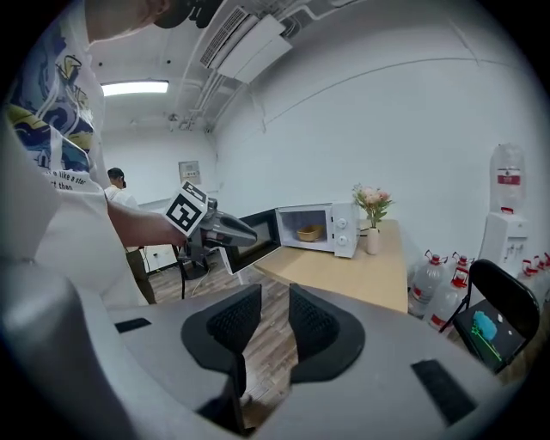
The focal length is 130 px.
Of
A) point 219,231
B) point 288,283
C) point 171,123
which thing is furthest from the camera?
point 171,123

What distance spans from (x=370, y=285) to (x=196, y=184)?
10.564 feet

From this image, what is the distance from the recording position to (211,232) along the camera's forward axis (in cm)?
23.9

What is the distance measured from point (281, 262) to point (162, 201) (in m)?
2.82

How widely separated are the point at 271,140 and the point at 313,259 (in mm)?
1634

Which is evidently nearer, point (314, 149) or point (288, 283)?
point (288, 283)

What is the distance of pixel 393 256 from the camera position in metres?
0.44

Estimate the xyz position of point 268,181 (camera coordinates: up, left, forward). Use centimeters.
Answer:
(52.5, 10.2, 178.7)

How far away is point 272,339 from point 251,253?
82.5 centimetres

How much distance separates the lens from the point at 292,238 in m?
0.77

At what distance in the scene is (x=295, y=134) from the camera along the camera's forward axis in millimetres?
1347

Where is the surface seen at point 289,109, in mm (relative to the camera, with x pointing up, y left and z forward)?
(1339, -163, 1309)

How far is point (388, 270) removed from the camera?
14.73 inches

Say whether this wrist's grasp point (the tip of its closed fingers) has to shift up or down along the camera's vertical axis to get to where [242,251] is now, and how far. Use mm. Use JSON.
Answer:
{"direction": "down", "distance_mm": 100}

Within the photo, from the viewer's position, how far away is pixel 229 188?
8.380 feet

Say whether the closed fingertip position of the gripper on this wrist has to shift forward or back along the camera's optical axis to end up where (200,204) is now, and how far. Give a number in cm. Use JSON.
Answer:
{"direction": "forward", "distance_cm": 9.7}

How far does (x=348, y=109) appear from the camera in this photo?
0.90 m

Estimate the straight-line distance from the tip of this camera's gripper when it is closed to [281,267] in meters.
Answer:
0.49

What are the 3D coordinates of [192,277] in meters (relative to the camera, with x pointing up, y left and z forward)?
(-0.978, 1.405, 1.854)

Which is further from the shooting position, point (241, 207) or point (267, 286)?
point (241, 207)

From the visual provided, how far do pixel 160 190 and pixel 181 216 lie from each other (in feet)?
9.57

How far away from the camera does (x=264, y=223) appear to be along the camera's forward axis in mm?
696

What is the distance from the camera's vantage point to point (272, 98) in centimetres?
141.1

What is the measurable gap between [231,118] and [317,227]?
2678mm

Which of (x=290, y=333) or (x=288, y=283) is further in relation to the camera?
(x=290, y=333)

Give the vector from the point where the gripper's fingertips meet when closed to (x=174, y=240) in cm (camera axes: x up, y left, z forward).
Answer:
(0.7, 20.9, 12.9)

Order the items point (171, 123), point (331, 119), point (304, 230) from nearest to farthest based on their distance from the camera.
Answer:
point (304, 230) < point (331, 119) < point (171, 123)
